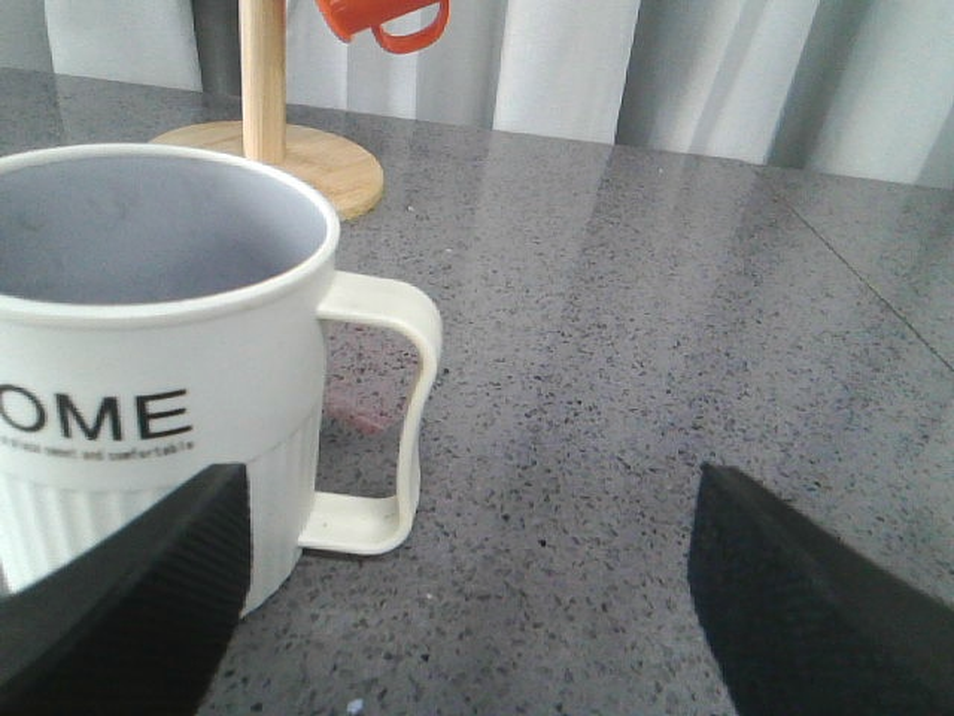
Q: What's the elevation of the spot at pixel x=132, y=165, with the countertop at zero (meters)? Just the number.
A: 0.091
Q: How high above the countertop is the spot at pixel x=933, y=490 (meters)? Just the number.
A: 0.000
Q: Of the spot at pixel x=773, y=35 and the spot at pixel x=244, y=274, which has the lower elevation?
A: spot at pixel x=244, y=274
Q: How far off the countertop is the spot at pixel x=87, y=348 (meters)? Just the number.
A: 0.090
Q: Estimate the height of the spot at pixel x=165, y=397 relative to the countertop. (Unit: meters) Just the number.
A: 0.078
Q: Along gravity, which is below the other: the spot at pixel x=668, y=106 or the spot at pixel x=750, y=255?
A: spot at pixel x=750, y=255
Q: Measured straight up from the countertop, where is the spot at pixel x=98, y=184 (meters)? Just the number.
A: 0.087
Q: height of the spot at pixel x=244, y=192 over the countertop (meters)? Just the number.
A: 0.089
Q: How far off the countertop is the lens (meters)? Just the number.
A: 0.167
